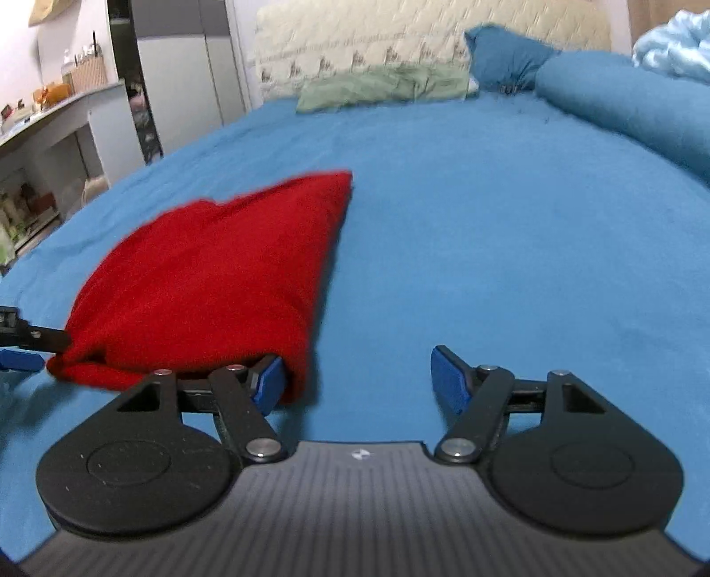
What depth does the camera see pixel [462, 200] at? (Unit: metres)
The depth is 0.341 metres.
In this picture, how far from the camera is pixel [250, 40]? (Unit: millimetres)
1147 millimetres from the camera.
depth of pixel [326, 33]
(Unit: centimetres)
Roughly 117.1 centimetres from the viewpoint.
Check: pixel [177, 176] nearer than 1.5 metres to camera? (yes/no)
yes
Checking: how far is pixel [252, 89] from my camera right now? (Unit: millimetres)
About 1252 millimetres.
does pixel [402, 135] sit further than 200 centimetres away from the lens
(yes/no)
no
